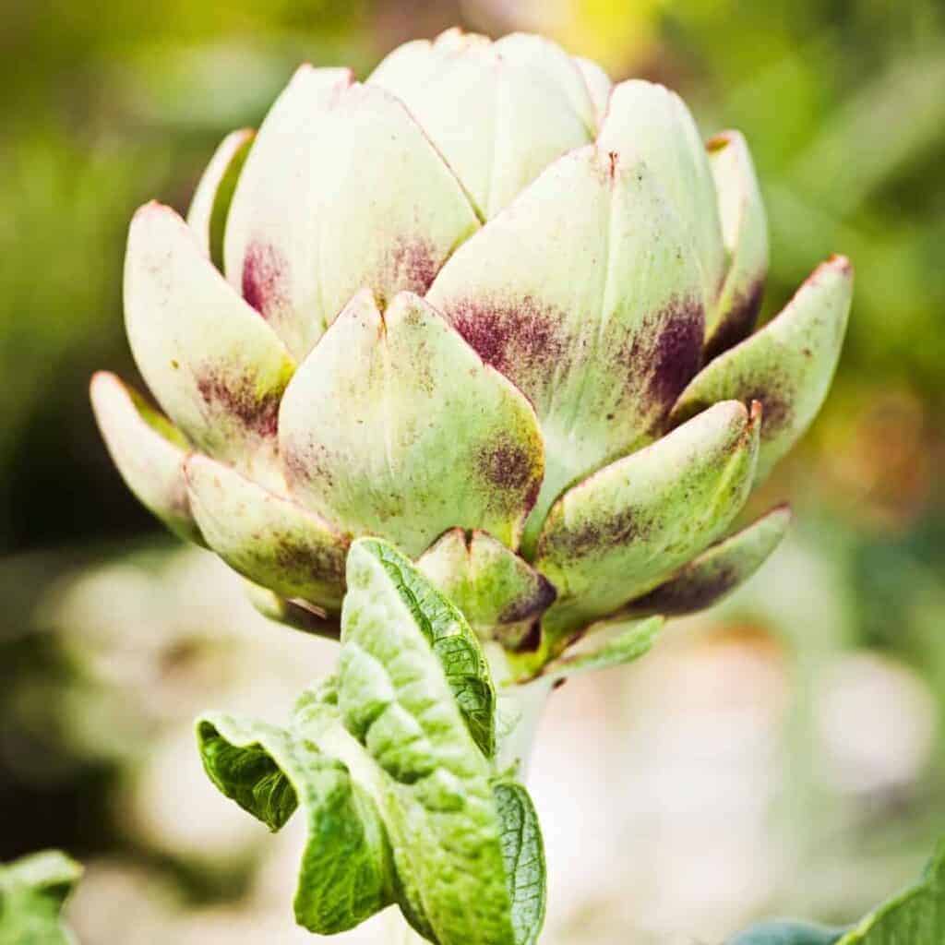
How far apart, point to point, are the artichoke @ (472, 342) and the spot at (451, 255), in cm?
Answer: Best guess: 1.3 centimeters.
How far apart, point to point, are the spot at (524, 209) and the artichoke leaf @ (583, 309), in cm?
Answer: Best guess: 1.6 centimeters.
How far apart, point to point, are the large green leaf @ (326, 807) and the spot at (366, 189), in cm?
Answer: Best guess: 9.3 centimeters.
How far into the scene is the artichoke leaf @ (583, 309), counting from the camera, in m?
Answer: 0.292 meters, roughly.
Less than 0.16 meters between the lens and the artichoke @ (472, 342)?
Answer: No
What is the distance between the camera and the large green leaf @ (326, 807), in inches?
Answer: It's about 9.5 inches away.
